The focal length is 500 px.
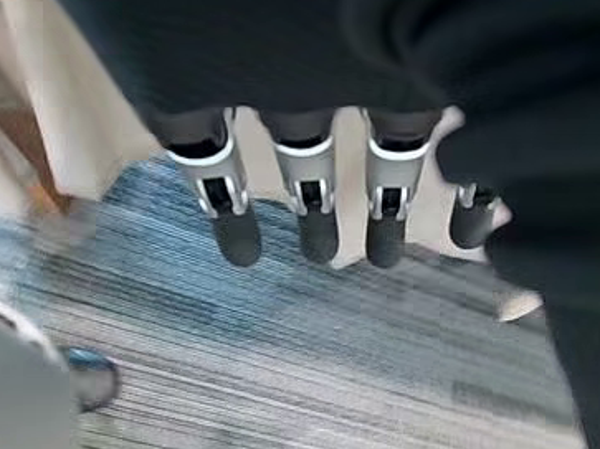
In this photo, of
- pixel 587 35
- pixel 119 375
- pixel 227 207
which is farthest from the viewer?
pixel 119 375

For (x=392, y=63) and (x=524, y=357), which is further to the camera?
(x=524, y=357)

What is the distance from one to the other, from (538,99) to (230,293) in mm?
523

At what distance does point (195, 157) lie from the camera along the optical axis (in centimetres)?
13.2

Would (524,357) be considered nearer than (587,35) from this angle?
No

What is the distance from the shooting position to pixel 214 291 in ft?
1.824

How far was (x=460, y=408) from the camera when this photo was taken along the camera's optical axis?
0.567 metres

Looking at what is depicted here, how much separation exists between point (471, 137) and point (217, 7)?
0.129 feet

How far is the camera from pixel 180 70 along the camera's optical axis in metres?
0.088

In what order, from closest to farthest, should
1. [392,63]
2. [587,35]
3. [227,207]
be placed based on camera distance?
[587,35]
[392,63]
[227,207]

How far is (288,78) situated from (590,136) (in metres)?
0.050

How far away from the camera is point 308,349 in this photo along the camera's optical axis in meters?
0.557

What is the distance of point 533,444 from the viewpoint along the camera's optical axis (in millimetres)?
580

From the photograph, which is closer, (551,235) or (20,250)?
(551,235)

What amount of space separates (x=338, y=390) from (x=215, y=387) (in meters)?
0.137

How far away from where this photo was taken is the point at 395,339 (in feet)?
1.903

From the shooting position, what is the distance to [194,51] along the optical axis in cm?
8.4

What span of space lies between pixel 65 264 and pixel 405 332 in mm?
380

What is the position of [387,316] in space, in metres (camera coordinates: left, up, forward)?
(-0.105, -0.110, 0.584)

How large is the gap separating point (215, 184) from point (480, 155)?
0.094 metres

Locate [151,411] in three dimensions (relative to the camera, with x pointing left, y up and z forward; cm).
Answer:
(15.6, -19.6, 51.3)

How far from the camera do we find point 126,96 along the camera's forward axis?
0.328ft

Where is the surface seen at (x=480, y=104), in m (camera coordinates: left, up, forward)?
(-0.022, 0.014, 0.062)
